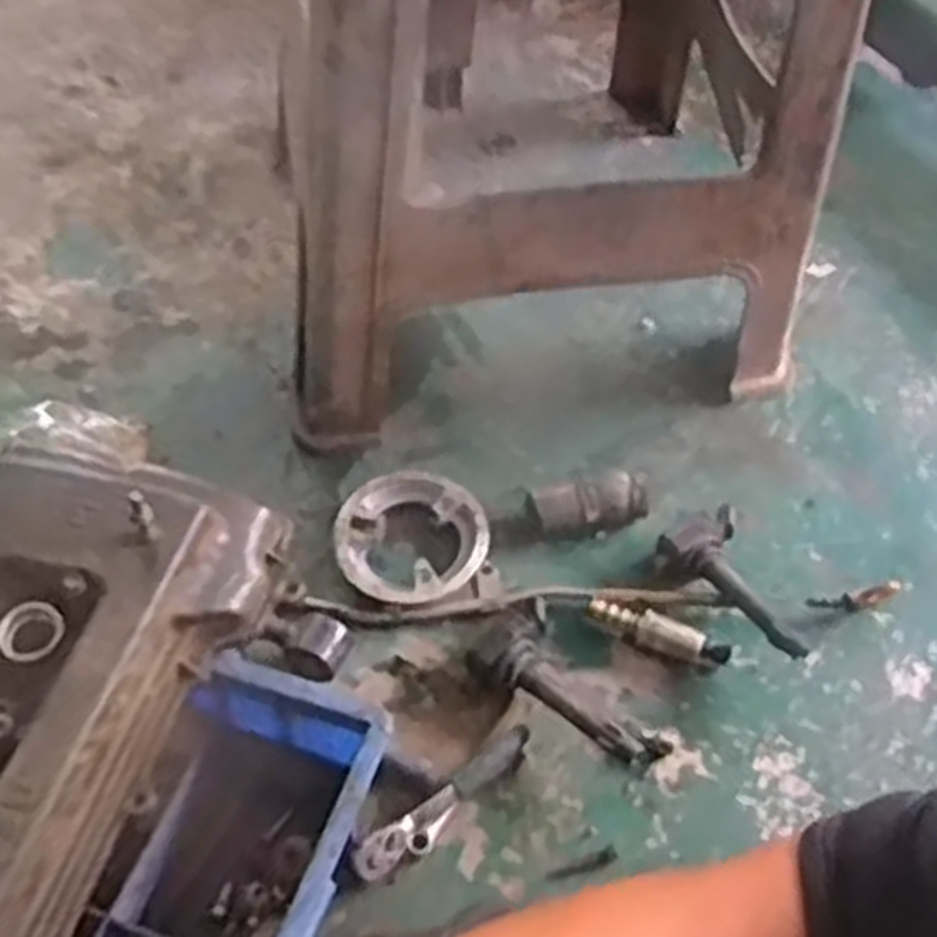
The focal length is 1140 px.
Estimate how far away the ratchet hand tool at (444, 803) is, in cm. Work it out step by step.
Opposite edges: (350, 869), (529, 734)
Real size across the view ≈ 15.7 cm
Size in pixels = √((529 − 350)² + (869 − 734)²) = 224 px
Distance = focal length × real size ÷ size in pixels = 1140 × 15.7 ÷ 224 = 79.9 cm
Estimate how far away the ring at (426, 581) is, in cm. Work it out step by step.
Opposite edges: (332, 538), (491, 538)
Real size across the view ≈ 13.0 cm
Size in pixels = 491 − 332 = 159 px
Distance = focal length × real size ÷ size in pixels = 1140 × 13.0 ÷ 159 = 93.2 cm
